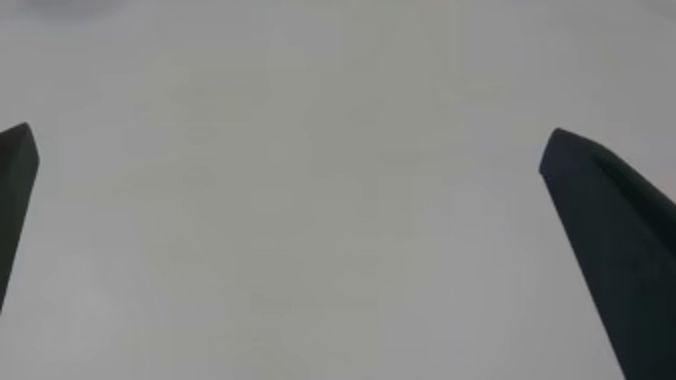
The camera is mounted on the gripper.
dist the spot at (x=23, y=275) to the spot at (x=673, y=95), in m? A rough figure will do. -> 0.36
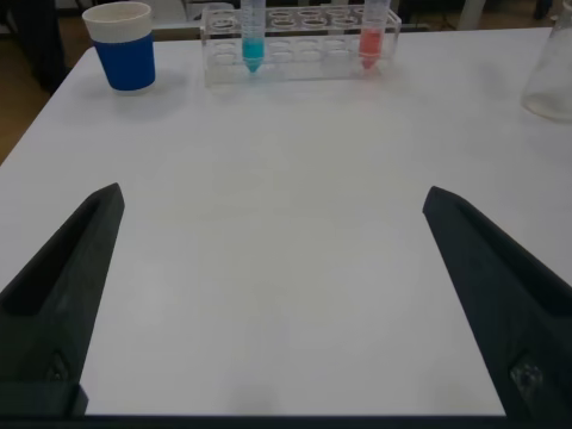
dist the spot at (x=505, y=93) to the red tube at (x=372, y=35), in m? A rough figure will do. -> 0.18
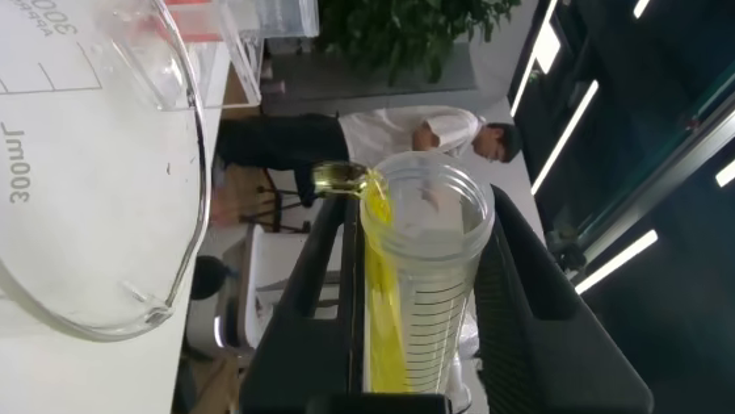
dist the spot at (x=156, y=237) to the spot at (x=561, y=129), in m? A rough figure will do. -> 5.52
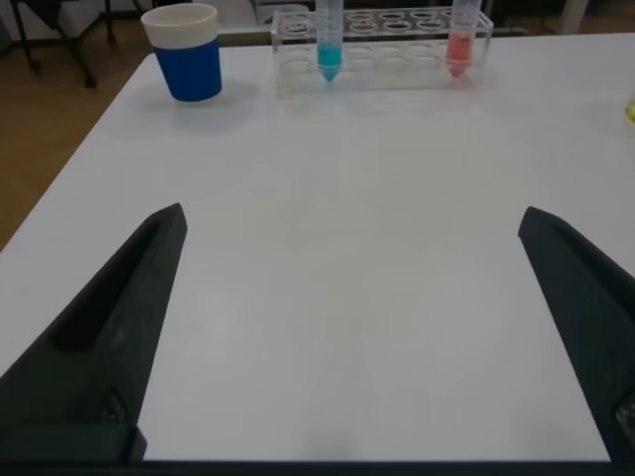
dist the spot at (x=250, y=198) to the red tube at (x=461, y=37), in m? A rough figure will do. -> 0.30
